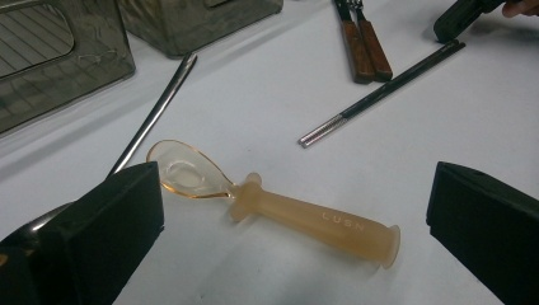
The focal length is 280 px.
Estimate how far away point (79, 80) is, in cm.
17.6
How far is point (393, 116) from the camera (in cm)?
21.0
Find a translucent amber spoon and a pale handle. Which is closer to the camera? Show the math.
Translucent amber spoon: at (193, 178), depth ≈ 15.5 cm
Pale handle: at (347, 231), depth ≈ 12.8 cm
Compare the depths: 12.8 < 15.5
Closer: pale handle
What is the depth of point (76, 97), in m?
0.181
